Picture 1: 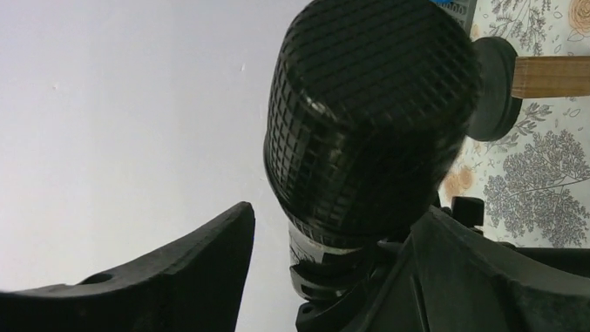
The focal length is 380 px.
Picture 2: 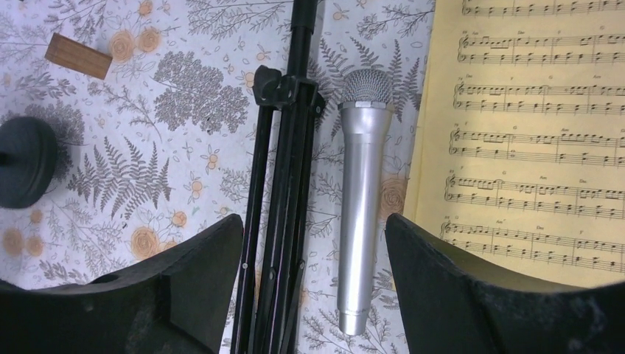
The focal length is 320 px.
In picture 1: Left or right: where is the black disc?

Right

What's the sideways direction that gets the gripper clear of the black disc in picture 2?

Right

